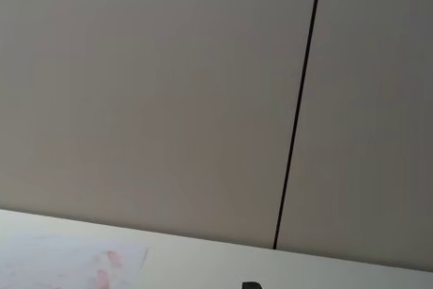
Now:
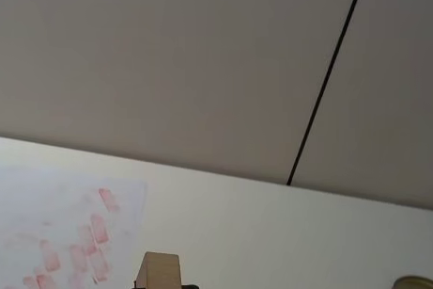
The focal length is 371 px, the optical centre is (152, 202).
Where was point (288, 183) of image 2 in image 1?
[274, 247]
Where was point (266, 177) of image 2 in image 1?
[252, 242]
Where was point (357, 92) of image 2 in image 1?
[315, 167]
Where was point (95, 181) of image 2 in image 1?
[104, 245]
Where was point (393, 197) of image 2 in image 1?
[369, 257]
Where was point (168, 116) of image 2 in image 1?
[165, 192]
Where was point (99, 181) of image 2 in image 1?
[107, 245]
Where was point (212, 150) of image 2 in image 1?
[204, 219]
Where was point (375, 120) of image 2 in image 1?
[335, 189]
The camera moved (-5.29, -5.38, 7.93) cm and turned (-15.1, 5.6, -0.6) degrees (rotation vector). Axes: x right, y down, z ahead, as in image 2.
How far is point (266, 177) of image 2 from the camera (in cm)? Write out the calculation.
Match in image 1: (252, 242)
Lens distortion: small
Without the rotation = (252, 242) rotated by (15.1, -5.6, 0.6) degrees = (214, 145)
Disparity in x = 214 - 266 = -52 px
Pixels from centre = 214 - 152 = 62 px
Depth = (focal length · move right - pixels from centre · move ahead) / disparity = (371 · (-5.29) - 62 · 7.93) / (-52) = (-1962.59 - 491.66) / (-52) = -2454.25 / (-52) = 47.2 cm
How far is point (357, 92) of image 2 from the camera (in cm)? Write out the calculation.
Match in image 1: (315, 167)
Lens distortion: small
Without the rotation = (315, 167) rotated by (15.1, -5.6, 0.6) degrees = (282, 68)
Disparity in x = 282 - 357 = -75 px
Pixels from centre = 282 - 152 = 130 px
Depth = (focal length · move right - pixels from centre · move ahead) / disparity = (371 · (-5.29) - 130 · 7.93) / (-75) = (-1962.59 - 1030.9) / (-75) = -2993.49 / (-75) = 39.9 cm
